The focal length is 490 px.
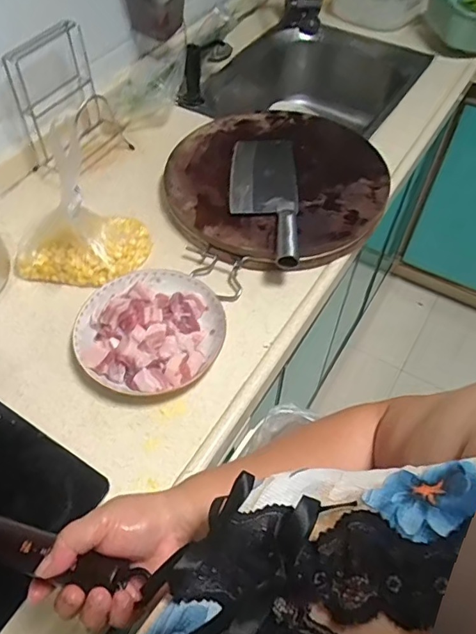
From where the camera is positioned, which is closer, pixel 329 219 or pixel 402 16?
pixel 329 219

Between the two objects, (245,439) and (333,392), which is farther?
(333,392)

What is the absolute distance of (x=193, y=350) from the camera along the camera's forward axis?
0.648 meters

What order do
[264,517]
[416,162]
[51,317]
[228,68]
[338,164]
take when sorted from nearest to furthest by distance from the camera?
1. [264,517]
2. [51,317]
3. [338,164]
4. [228,68]
5. [416,162]

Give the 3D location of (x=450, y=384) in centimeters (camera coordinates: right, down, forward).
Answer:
(71.8, 22.8, 169.3)

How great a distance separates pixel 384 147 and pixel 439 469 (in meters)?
1.571

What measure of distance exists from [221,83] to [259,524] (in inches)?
47.37

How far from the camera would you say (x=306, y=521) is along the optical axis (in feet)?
0.832

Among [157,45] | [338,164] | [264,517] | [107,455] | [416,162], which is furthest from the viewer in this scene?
[416,162]

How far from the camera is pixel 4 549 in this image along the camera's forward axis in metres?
0.381

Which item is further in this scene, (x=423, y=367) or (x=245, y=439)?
(x=423, y=367)

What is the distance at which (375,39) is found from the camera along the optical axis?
133.7 centimetres

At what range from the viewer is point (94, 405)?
24.87 inches

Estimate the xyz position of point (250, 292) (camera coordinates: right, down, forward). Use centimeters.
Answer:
(1.9, -3.8, 75.7)

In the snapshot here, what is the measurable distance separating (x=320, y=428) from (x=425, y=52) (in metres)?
1.206

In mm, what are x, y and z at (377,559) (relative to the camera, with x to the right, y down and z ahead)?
(63, 110, 227)

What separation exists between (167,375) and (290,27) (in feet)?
3.619

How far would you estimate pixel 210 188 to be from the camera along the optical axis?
836 mm

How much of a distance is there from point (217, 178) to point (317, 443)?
0.559 metres

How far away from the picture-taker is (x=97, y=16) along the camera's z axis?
0.987 metres

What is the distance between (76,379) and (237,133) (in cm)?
53.3

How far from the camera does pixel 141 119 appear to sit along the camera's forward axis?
39.61 inches

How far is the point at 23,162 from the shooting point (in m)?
0.911
